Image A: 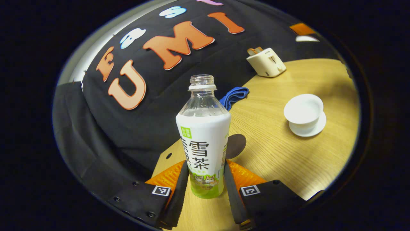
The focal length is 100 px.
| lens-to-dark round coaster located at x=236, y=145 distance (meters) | 0.251 |
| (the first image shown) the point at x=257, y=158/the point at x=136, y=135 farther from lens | point at x=136, y=135 |
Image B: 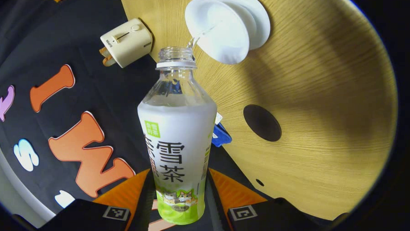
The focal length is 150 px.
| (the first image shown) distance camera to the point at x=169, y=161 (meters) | 0.450 |
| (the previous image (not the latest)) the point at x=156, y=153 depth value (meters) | 0.674 |
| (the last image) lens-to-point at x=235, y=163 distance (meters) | 0.630 |
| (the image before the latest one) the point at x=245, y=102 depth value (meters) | 0.417 |
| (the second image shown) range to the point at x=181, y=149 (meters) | 0.089 |
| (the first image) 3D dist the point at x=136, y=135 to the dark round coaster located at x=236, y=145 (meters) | 0.668 |
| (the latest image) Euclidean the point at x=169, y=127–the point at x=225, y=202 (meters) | 0.070 |
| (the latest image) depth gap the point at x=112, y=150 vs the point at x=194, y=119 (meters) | 0.405 |
